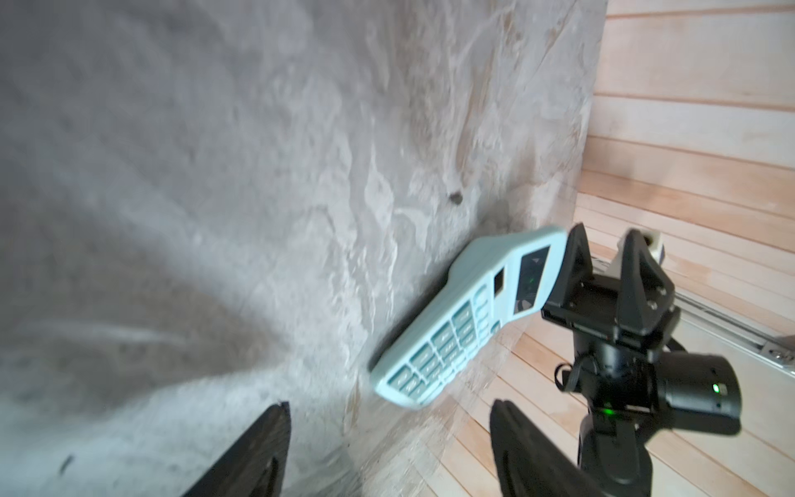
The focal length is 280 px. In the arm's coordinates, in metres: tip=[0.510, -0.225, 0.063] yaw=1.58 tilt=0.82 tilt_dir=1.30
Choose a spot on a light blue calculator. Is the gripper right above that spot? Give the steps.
Light blue calculator: at (503, 271)
Where the gripper would land: (321, 338)
Offset right in the picture ≈ 0.107 m
Offset up in the picture ≈ -0.013 m (as if seen from straight overhead; perspective puts the point's pixel above the landing spot)
Picture right, in the arm's axes = (cos(yaw), sin(yaw)) = (cos(1.58), sin(1.58)) = (-0.009, 1.000)
Picture up, in the arm's axes = (-sin(yaw), cos(yaw)) = (-1.000, -0.009)
Move = offset right * picture right + offset up * picture up = 0.107 * (-0.009, 1.000) + (-0.013) * (-1.000, -0.009) = (0.012, 0.107) m
Goal = tip + move = (0.510, -0.225) + (0.012, 0.107) = (0.522, -0.118) m
Distance to move = sqrt(0.012^2 + 0.107^2) = 0.108 m
Lined up (within 0.02 m)? 0.108 >= 0.02, so no
